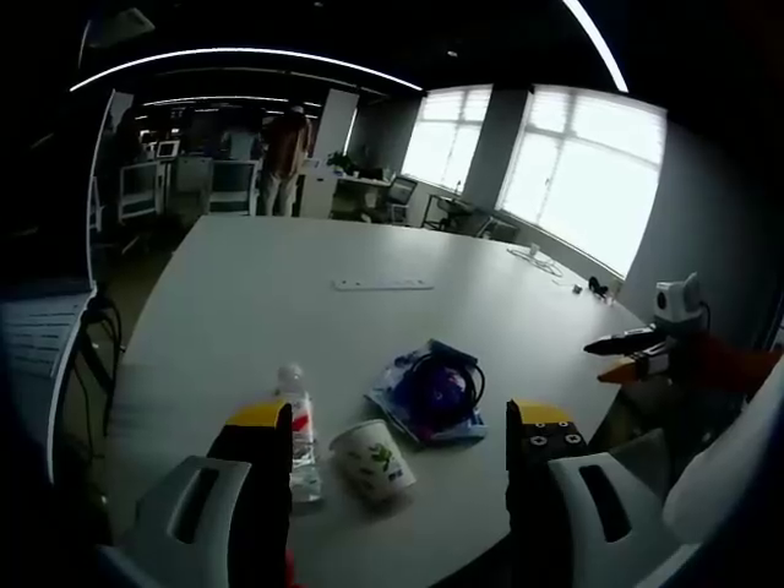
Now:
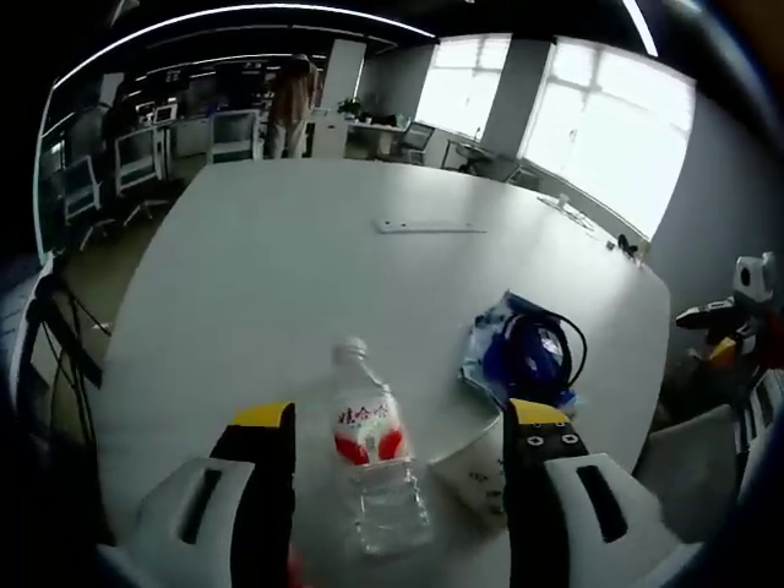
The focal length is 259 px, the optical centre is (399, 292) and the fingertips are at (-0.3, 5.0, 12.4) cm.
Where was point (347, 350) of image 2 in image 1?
[288, 371]
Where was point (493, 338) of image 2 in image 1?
[404, 374]
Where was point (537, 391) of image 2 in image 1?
[442, 415]
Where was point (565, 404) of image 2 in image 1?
[472, 427]
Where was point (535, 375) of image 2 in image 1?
[440, 403]
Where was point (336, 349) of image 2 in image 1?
[280, 369]
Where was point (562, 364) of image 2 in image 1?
[465, 395]
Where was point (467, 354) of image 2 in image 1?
[379, 383]
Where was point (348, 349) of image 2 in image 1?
[289, 371]
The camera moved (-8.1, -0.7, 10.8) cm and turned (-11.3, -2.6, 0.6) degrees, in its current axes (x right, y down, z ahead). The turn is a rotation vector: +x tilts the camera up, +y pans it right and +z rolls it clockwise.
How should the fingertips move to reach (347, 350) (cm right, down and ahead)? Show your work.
In image 1: (288, 371)
Lens distortion: too large to triangulate
Depth ≈ 20.3 cm
Right of the camera ≈ -4.2 cm
Down from the camera ≈ 4.8 cm
Offset = (right, down, depth) − fingertips = (-4.2, 4.8, 20.3) − (-0.3, 5.0, 12.4) = (-3.9, -0.2, 7.9) cm
If I closed now, would that point be between the fingertips? no
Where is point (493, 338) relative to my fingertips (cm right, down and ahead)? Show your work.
In image 1: (404, 374)
Lens distortion: small
With the camera's turn undone = (404, 374) rotated by (11.3, 2.6, -0.6) degrees = (416, 320)
Disparity in x = 416 − 493 = -77 px
Pixels from centre = 416 − 399 = 17 px
Depth = (focal length × move right − pixels from centre × move ahead) ÷ disparity = (259 × (-8.1) − 17 × 10.8) ÷ (-77) = (-2097.9 − 183.6) ÷ (-77) = -2281.5 ÷ (-77) = 29.6 cm
Right of the camera ≈ 11.3 cm
Down from the camera ≈ 5.7 cm
Offset = (right, down, depth) − fingertips = (11.3, 5.7, 29.6) − (-0.3, 5.0, 12.4) = (11.6, 0.7, 17.2) cm
If I closed now, would that point be between the fingertips? no
